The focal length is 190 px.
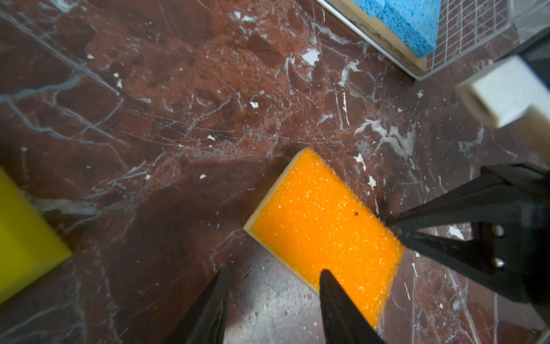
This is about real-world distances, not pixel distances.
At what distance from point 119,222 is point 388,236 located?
0.184 m

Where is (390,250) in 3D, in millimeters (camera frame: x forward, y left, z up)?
(151, -91, -58)

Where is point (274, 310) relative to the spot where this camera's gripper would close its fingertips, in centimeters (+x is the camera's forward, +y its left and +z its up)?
(3.7, -0.1, -3.7)

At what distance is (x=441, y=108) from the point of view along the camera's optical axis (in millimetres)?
252

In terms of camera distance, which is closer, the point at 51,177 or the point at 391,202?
the point at 51,177

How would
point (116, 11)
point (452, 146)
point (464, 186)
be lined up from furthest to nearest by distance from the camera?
point (452, 146)
point (464, 186)
point (116, 11)

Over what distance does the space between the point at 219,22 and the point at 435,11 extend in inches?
10.00

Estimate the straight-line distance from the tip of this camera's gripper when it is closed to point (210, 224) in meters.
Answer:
0.054

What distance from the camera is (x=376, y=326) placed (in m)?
0.159

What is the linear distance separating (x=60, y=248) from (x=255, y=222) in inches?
3.76

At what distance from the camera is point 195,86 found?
5.34 inches

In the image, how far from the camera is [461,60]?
29.6 centimetres

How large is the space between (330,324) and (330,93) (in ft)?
0.547

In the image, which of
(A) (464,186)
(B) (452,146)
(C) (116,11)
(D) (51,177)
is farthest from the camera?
(B) (452,146)

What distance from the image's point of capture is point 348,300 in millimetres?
72

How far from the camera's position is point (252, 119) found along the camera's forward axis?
0.148 m

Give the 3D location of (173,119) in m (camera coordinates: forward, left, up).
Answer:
(0.127, 0.066, 0.032)

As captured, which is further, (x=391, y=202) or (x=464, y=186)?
(x=391, y=202)

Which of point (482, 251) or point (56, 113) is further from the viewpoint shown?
point (482, 251)

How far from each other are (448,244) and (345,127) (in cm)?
12.1

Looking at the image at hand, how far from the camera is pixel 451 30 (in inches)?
8.63

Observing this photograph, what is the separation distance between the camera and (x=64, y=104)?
0.107 metres

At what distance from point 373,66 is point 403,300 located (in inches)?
8.73

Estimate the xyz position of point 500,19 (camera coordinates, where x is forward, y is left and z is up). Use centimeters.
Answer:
(17.8, -21.0, 13.1)

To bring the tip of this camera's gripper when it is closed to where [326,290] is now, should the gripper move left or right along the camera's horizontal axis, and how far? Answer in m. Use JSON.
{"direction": "right", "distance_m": 0.023}

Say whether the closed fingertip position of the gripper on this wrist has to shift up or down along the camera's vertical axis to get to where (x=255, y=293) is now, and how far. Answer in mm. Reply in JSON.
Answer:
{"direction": "down", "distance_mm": 25}

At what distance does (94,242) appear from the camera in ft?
0.335
